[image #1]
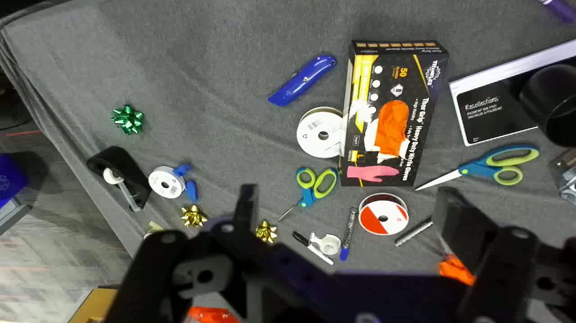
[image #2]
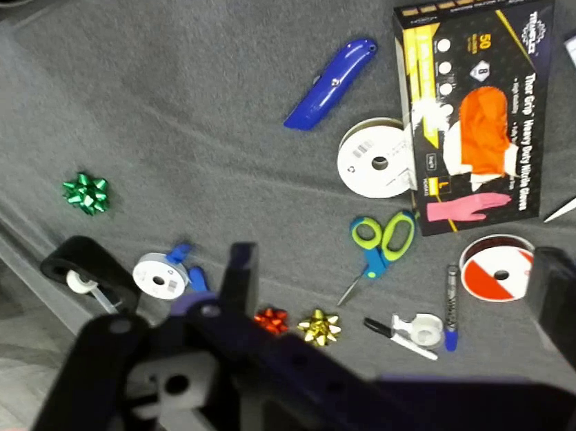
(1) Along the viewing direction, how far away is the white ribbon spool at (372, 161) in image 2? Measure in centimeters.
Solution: Around 60.7 cm.
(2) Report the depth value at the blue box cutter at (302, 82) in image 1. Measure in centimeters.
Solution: Around 57.4 cm.
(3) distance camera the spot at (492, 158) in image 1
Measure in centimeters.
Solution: Around 60.0 cm.
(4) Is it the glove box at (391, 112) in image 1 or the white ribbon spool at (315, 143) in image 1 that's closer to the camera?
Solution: The glove box.
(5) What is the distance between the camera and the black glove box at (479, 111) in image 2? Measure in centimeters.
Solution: Around 48.6 cm.
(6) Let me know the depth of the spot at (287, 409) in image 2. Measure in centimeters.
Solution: Around 8.6 cm.
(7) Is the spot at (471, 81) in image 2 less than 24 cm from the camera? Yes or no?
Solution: No.
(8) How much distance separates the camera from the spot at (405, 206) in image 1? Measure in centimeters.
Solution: Around 68.9 cm.
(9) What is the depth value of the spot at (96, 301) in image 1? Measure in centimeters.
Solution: Around 232.3 cm.
